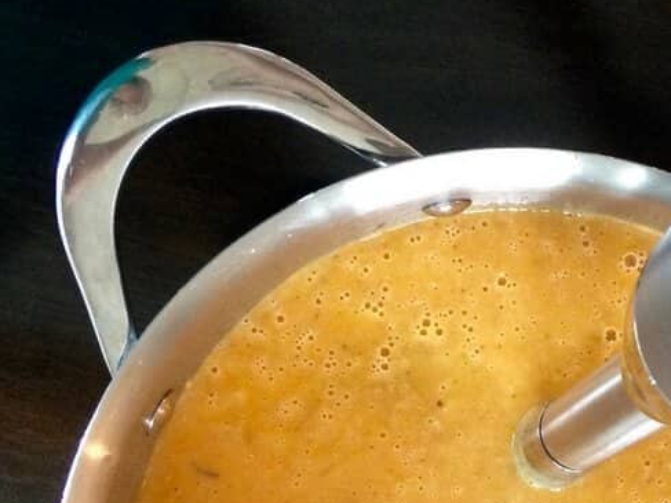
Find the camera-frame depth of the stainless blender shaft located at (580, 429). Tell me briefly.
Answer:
It's 51.0cm away.
